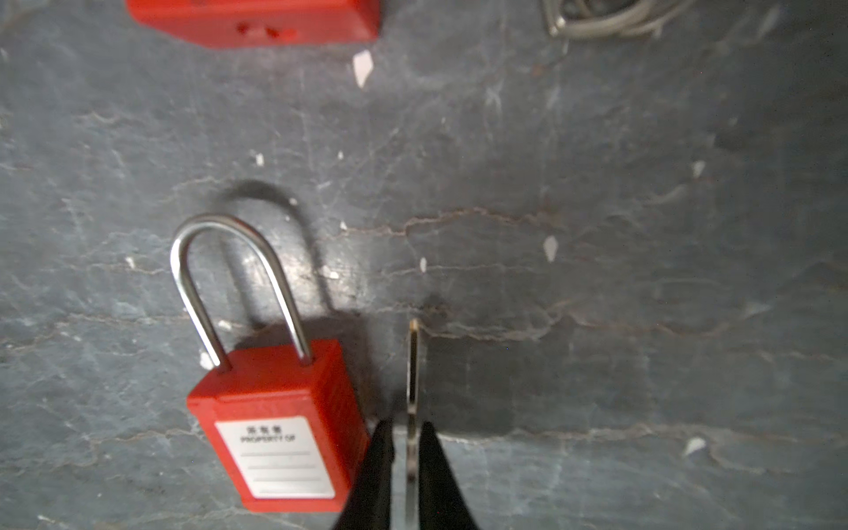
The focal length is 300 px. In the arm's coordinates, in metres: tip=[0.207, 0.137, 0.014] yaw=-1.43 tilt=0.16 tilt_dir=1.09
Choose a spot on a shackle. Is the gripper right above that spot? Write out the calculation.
Shackle: pixel (207, 221)
Spot straight below the gripper: (404, 415)
Gap right in the picture ≈ -0.048 m
Gap up in the picture ≈ 0.063 m
Picture right, in the arm's axes = (cos(yaw), sin(yaw)) = (cos(-1.43), sin(-1.43)) = (0.140, -0.990)
Picture up, in the arm's axes = (-sin(yaw), cos(yaw)) = (0.990, 0.140)
Move = gap right × picture right + gap up × picture up = -0.048 × (0.140, -0.990) + 0.063 × (0.990, 0.140) = (0.056, 0.056) m
New position = tip + move = (0.207, 0.137) + (0.056, 0.056) = (0.263, 0.193) m
Length of the move = √(0.056² + 0.056²) = 0.079 m
Lined up (within 0.02 m)? 0.079 ≥ 0.02, so no
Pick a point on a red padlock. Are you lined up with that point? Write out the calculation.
Red padlock: pixel (275, 407)
Spot straight below the gripper: (404, 415)
Gap right in the picture ≈ -0.031 m
Gap up in the picture ≈ 0.021 m
Picture right, in the arm's axes = (cos(yaw), sin(yaw)) = (cos(-1.43), sin(-1.43)) = (0.140, -0.990)
Picture up, in the arm's axes = (-sin(yaw), cos(yaw)) = (0.990, 0.140)
Move = gap right × picture right + gap up × picture up = -0.031 × (0.140, -0.990) + 0.021 × (0.990, 0.140) = (0.016, 0.034) m
New position = tip + move = (0.207, 0.137) + (0.016, 0.034) = (0.223, 0.171) m
Length of the move = √(0.016² + 0.034²) = 0.038 m
Lined up (within 0.02 m)? 0.038 ≥ 0.02, so no
